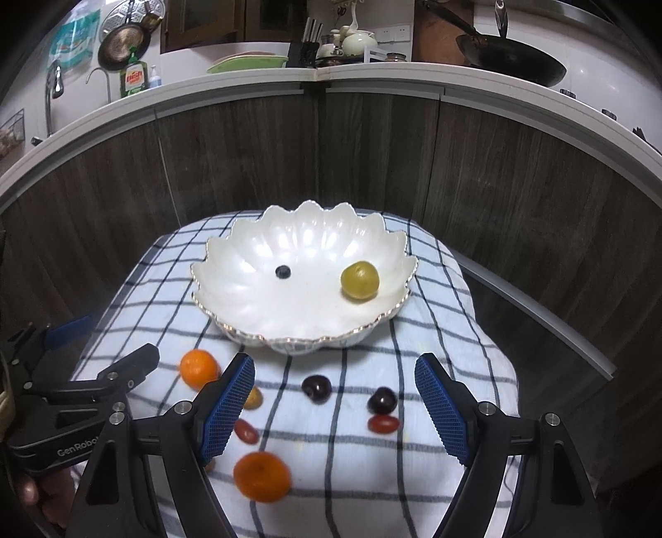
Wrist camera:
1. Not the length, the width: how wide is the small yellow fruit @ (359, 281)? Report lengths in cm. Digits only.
4.7
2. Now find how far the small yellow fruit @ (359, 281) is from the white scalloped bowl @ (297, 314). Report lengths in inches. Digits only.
3.4
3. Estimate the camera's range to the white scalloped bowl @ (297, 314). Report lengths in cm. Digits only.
31.0
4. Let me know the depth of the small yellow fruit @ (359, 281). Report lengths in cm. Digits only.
30.4
